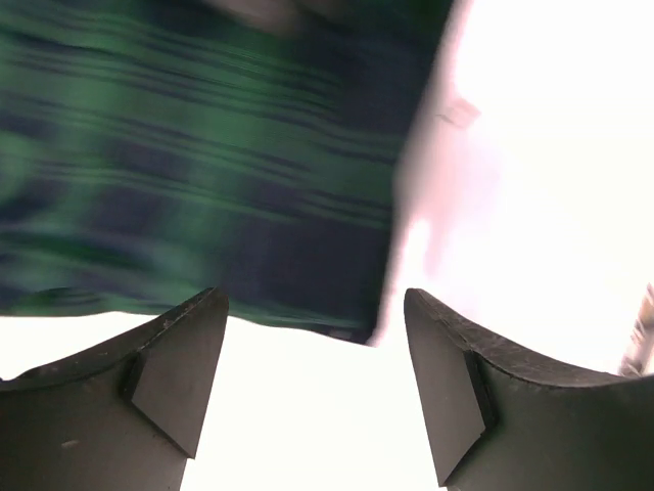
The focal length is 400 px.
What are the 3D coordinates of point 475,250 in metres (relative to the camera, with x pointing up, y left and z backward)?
(0.000, -0.063, -0.171)

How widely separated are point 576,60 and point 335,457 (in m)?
0.226

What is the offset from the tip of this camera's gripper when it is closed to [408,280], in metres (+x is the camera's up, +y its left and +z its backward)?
(0.002, -0.042, -0.037)

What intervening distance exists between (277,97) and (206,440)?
228 millimetres

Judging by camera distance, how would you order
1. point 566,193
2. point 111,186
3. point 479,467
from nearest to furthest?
point 479,467
point 566,193
point 111,186

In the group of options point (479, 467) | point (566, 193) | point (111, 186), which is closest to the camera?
point (479, 467)

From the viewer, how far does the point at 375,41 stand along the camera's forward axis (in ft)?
0.545

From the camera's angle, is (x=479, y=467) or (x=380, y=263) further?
(x=380, y=263)

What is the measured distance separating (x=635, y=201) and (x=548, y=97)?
49mm

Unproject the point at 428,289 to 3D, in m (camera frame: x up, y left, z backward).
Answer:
(-0.018, -0.045, -0.184)

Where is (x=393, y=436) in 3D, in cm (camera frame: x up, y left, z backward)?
(-9.9, -3.4, -21.2)

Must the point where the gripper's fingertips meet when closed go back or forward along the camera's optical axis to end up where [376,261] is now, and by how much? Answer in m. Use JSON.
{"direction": "forward", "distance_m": 0.040}

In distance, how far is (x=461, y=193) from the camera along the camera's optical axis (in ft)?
0.551

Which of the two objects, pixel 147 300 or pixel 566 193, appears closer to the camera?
pixel 566 193

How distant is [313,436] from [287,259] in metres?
0.113

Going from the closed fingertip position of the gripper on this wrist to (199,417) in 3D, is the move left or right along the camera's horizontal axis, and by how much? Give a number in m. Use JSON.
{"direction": "left", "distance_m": 0.034}

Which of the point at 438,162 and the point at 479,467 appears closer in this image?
the point at 479,467

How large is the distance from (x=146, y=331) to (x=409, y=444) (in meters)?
0.163

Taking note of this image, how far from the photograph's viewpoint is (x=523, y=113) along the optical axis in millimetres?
151

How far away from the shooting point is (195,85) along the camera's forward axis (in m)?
0.195

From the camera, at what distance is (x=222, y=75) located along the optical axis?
0.191m

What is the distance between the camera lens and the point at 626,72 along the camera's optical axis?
0.447 feet

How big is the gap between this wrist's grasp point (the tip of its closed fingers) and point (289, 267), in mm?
50

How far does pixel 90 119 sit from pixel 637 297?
26.3 centimetres

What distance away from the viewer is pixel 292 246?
0.639 feet

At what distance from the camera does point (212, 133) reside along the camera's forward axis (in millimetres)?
196

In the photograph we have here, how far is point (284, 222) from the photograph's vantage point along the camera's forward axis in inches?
7.61
